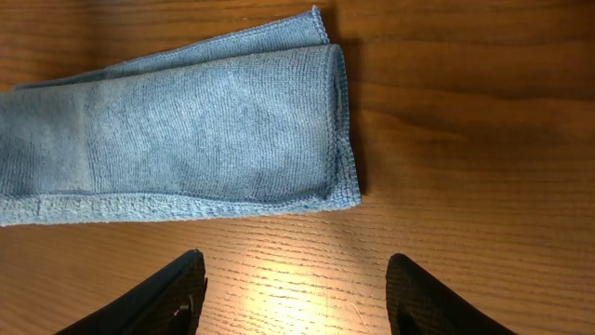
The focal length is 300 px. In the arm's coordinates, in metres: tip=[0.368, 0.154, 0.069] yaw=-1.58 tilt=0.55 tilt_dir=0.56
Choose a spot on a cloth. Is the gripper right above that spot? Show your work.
Cloth: pixel (197, 131)
Spot straight below the gripper: (339, 232)
Offset right in the picture ≈ -0.084 m
Offset up in the picture ≈ 0.058 m
Picture right, in the arm's axes = (cos(yaw), sin(yaw)) = (cos(-1.58), sin(-1.58)) = (-0.009, -1.000)
Picture up, in the arm's axes = (-sin(yaw), cos(yaw)) = (1.000, -0.009)
Move = offset right × picture right + offset up × picture up = -0.084 × (-0.009, -1.000) + 0.058 × (1.000, -0.009) = (0.059, 0.083) m
Goal = tip + move = (0.368, 0.154) + (0.059, 0.083) = (0.427, 0.237) m
Length of the move = √(0.059² + 0.083²) = 0.102 m
Lined up (within 0.02 m)? 0.102 ≥ 0.02, so no
